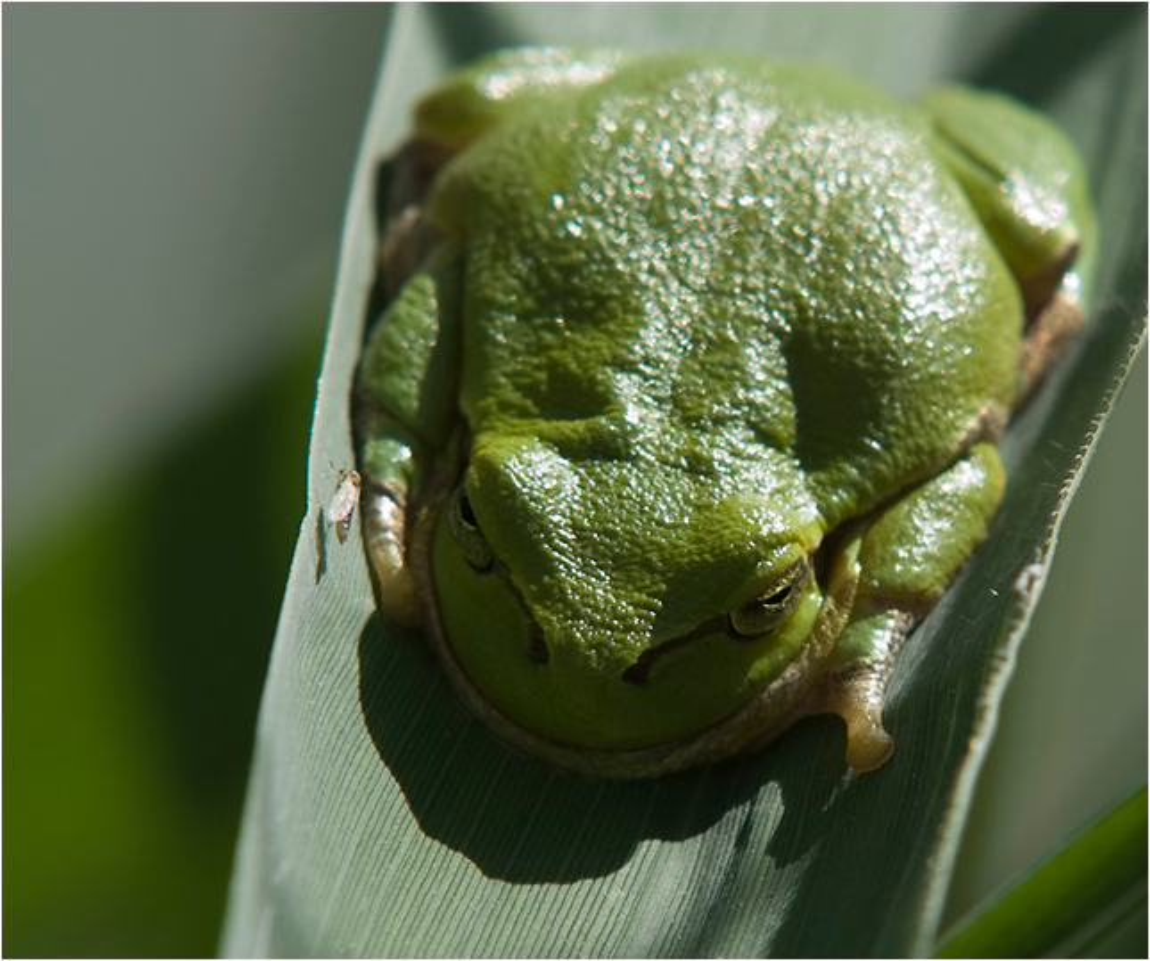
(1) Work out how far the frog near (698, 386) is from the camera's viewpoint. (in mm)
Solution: Its depth is about 74 millimeters.
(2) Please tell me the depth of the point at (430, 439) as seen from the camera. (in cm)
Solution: 7.9 centimeters or so.
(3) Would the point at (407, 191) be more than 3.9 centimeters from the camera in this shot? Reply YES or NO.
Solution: YES.
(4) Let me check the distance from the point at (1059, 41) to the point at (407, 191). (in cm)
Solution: It comes to 3.9 centimeters.
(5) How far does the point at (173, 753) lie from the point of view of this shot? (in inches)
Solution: Looks like 3.6 inches.
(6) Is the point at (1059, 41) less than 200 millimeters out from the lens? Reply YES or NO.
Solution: YES.
